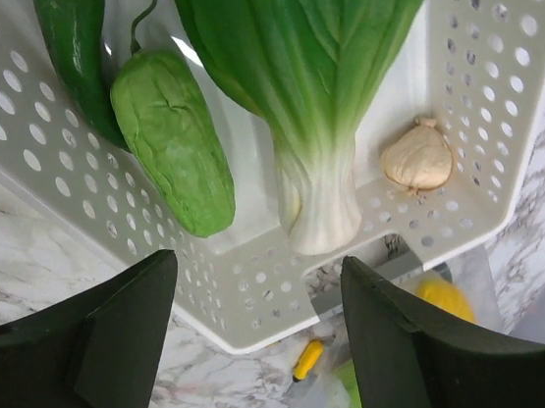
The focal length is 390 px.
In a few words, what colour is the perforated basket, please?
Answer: It is white.
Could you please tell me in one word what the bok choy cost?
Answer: Unknown
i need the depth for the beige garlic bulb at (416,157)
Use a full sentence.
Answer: The beige garlic bulb at (416,157) appears at a camera distance of 25.6 centimeters.
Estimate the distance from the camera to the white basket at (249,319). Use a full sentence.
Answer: The white basket at (249,319) has a depth from the camera of 27.0 centimeters.
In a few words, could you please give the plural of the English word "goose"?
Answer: It is "geese".
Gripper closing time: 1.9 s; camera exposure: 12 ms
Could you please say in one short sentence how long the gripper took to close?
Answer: The gripper took 1.9 s to close.
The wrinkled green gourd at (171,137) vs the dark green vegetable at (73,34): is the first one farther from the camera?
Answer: Yes.
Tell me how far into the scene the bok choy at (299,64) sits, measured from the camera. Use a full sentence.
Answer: The estimated depth of the bok choy at (299,64) from the camera is 14.7 centimeters.
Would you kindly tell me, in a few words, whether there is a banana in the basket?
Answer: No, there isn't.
